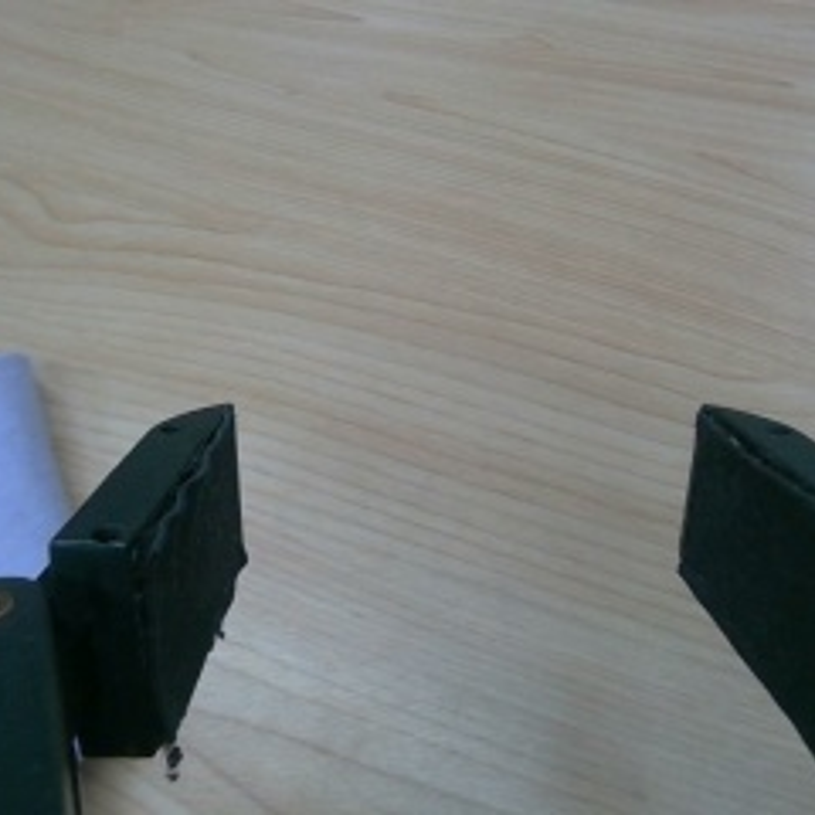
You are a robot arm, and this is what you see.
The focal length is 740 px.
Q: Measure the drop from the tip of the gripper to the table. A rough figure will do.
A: I'd estimate 2 inches.
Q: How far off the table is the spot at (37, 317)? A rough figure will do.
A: Its height is 0 inches.
